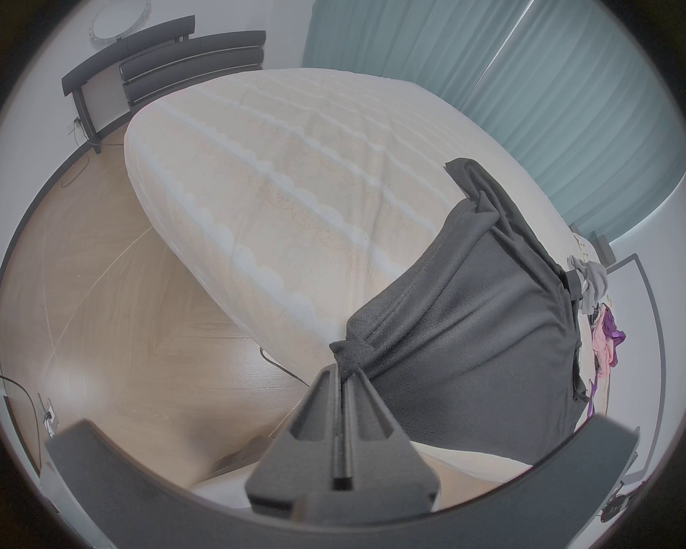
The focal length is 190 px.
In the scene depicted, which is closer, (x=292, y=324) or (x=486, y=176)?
(x=292, y=324)

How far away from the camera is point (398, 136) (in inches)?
10.29

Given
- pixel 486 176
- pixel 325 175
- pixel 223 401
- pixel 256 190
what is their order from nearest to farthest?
pixel 256 190
pixel 325 175
pixel 486 176
pixel 223 401

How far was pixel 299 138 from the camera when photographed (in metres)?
0.189

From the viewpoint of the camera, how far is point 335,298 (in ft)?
0.430

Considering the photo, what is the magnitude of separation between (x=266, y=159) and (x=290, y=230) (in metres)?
0.093

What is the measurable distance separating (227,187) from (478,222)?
0.264m

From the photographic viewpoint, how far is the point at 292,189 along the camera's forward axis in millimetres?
157

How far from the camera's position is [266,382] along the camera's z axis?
43.6cm

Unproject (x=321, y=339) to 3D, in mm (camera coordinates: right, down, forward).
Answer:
(-15, 45, 124)

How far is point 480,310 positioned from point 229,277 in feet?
0.738

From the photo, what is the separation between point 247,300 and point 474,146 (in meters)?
0.693

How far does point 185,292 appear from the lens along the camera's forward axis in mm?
452

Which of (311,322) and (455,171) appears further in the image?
(455,171)

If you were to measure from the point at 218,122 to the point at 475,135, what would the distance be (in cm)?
86.6

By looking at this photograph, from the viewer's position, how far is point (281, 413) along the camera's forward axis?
1.350ft

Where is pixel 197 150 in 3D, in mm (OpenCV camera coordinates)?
(-161, -138, 147)

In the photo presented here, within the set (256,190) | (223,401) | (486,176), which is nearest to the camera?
(256,190)

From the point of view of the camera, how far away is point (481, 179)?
0.233 metres

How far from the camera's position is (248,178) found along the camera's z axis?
0.489ft

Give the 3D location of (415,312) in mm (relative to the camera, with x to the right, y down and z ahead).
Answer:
(55, 29, 133)

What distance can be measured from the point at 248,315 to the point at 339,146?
8.52 inches

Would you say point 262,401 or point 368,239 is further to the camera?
point 262,401
